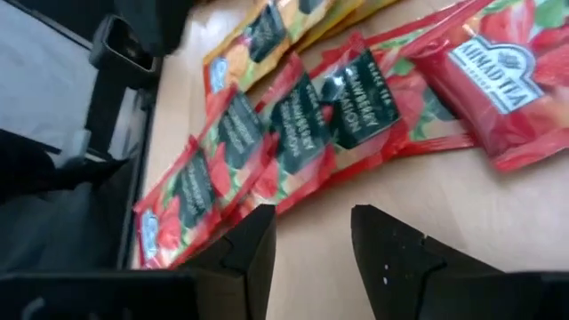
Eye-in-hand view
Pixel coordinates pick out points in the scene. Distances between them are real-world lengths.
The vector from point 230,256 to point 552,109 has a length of 10.5 cm.
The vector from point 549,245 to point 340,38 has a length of 12.9 cm.
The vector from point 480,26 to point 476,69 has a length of 2.0 cm.
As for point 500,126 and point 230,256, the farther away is point 500,126.
